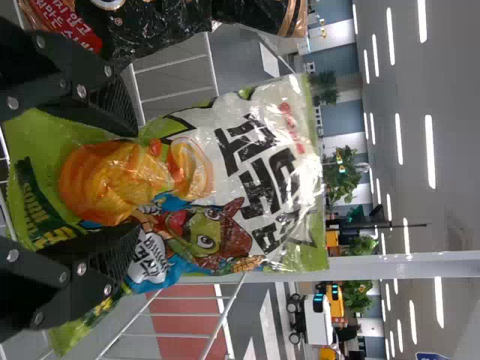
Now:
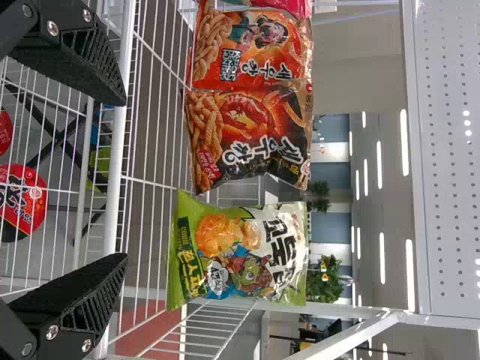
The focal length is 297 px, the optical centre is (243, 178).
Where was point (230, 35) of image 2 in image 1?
out of view
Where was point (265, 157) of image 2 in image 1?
out of view
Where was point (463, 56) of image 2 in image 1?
out of view
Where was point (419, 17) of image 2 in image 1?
out of view
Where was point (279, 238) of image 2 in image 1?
[257, 160]
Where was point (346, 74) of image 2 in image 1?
out of view
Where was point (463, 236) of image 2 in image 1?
out of view
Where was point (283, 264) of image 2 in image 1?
[274, 210]
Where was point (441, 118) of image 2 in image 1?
out of view
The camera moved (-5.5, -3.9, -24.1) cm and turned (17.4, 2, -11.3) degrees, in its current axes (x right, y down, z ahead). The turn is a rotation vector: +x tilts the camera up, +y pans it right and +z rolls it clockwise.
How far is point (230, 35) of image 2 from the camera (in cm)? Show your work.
Match in image 1: out of view, so can't triangulate
Depth by eye ≈ 47.7 cm
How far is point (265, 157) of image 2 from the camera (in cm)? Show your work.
Match in image 1: out of view, so can't triangulate
Depth by eye ≈ 46.3 cm
